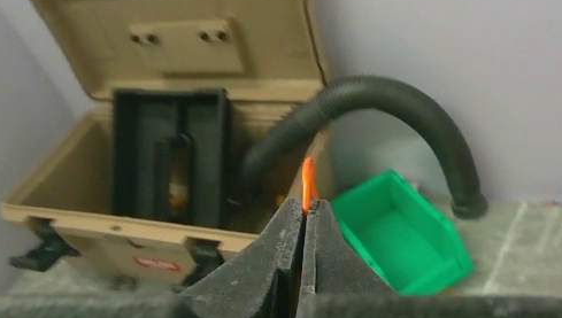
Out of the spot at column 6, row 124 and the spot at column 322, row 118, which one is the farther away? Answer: spot at column 6, row 124
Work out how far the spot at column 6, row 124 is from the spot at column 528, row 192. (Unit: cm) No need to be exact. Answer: 86
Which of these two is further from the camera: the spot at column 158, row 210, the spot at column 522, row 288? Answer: spot at column 158, row 210
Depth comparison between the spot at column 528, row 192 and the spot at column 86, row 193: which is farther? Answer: spot at column 86, row 193
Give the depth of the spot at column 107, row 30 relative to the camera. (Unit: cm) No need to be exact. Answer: 80
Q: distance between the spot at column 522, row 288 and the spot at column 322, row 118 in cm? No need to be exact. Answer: 34
